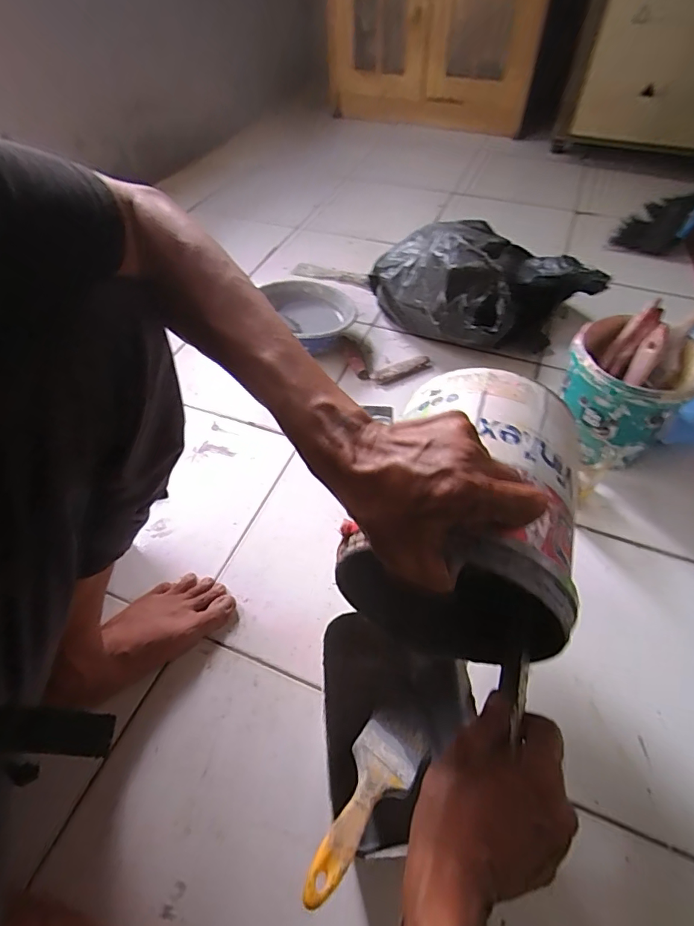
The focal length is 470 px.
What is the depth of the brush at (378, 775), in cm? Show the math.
Opposite edges: (407, 719), (307, 909)
Actual span across the line of sight ≈ 18.2 cm
Span in pixels = √((407 - 307)² + (909 - 719)²) = 215 px
Distance from the camera = focal length × actual span / span in pixels = 470 × 18.2 / 215 = 39.8 cm
